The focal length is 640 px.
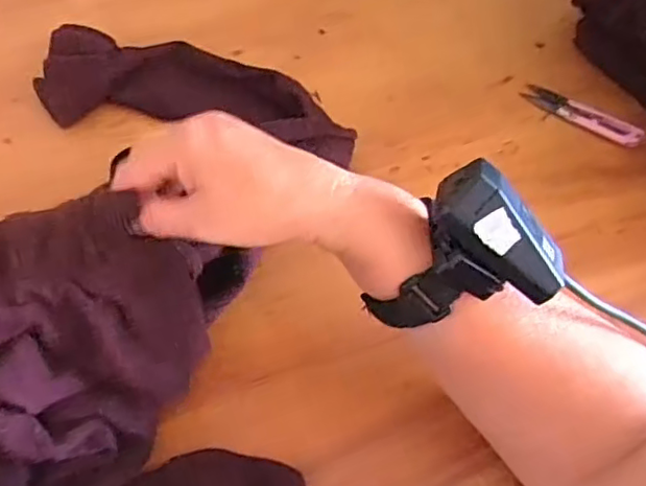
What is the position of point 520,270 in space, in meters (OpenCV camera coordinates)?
(0.088, 0.012, 0.286)

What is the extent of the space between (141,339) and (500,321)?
18.4 centimetres

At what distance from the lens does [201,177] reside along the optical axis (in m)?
0.31

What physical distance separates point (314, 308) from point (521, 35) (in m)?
0.32

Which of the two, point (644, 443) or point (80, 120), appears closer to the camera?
point (644, 443)

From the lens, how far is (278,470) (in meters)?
0.35

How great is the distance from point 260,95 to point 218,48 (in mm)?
75

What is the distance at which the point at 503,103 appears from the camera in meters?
0.51

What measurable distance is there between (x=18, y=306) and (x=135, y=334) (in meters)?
0.06

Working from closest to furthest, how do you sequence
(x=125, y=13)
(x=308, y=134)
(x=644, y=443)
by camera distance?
(x=644, y=443) < (x=308, y=134) < (x=125, y=13)

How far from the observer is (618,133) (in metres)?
0.48

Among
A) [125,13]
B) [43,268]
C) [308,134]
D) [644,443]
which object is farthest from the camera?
[125,13]

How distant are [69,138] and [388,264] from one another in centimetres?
29.3

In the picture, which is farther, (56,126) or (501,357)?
(56,126)

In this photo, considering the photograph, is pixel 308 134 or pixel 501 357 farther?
pixel 308 134

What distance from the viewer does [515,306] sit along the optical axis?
1.014 feet

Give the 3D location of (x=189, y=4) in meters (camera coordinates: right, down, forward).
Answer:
(-0.113, -0.201, 0.547)

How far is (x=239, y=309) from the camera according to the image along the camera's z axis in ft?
1.37

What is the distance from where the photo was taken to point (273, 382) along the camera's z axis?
387 millimetres

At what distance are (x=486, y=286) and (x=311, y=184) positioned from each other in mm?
94

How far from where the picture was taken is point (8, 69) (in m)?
0.50

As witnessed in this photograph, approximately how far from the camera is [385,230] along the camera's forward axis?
30.4 centimetres

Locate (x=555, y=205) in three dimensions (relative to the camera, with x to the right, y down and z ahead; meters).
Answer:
(0.170, -0.027, 0.470)
